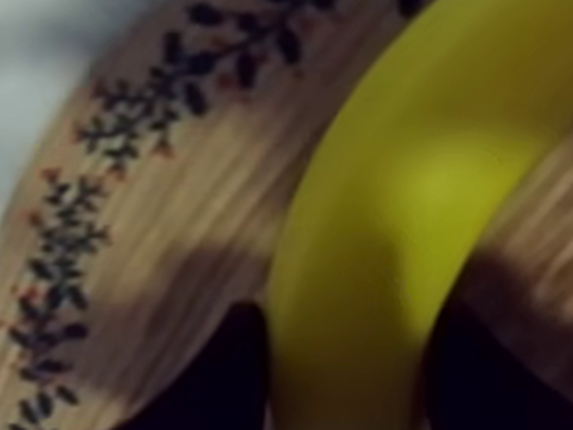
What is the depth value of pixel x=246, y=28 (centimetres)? 14.7 centimetres.
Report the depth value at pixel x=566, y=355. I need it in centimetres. 15.6 centimetres or so.
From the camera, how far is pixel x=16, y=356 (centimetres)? Looks like 19.4 centimetres.
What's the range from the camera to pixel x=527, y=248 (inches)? Looks like 5.9 inches.
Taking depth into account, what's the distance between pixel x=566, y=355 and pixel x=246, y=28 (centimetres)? That's roughly 11.2 centimetres.
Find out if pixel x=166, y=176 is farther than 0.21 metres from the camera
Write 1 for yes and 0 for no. 0
